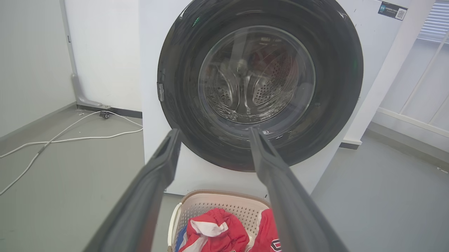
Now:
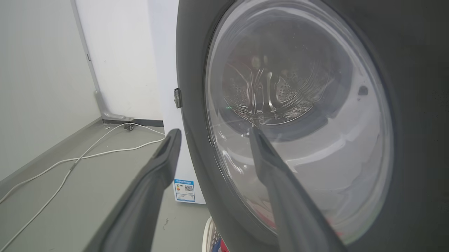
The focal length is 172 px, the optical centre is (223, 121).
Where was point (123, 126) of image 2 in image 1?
[99, 113]
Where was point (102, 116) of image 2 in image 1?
[77, 101]
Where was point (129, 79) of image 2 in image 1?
[111, 66]
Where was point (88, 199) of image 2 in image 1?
[56, 184]
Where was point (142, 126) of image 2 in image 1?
[119, 115]
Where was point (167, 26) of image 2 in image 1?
[155, 24]
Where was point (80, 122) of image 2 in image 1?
[53, 105]
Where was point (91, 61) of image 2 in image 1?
[71, 43]
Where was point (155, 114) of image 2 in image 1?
[134, 105]
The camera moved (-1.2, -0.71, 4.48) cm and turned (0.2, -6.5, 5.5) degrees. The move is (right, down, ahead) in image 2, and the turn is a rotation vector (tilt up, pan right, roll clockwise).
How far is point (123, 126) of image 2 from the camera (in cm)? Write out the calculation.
In image 1: (99, 113)
Lens distortion: small
With the camera's turn undone = (99, 113) rotated by (-0.2, 6.5, -5.5) degrees = (126, 124)
Shift in x = 126 - 123 = 3 px, too small to triangulate
Depth by eye: about 117.2 cm
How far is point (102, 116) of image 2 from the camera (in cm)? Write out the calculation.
In image 1: (77, 101)
Lens distortion: small
With the camera's turn undone = (77, 101) rotated by (-0.2, 6.5, -5.5) degrees = (107, 115)
Shift in x = 107 - 102 = 5 px, too small to triangulate
Depth by eye: about 115.3 cm
